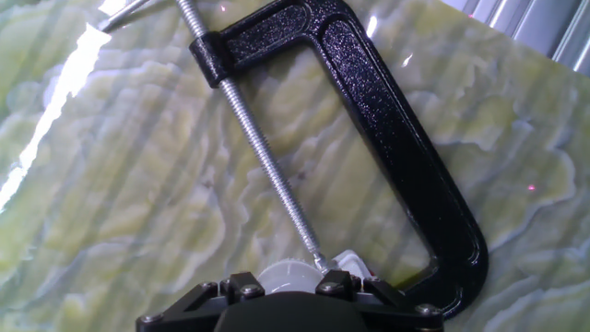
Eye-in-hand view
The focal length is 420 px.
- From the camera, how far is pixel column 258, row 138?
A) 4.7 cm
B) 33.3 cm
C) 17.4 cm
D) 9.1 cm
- B
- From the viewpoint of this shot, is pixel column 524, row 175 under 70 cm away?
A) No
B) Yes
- B
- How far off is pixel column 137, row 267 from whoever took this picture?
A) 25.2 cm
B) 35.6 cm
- B
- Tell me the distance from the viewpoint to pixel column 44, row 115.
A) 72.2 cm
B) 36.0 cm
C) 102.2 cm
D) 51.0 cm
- B
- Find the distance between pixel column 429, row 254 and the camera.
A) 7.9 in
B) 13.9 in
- B
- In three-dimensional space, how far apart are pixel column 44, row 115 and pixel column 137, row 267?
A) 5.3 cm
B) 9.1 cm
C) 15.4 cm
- C
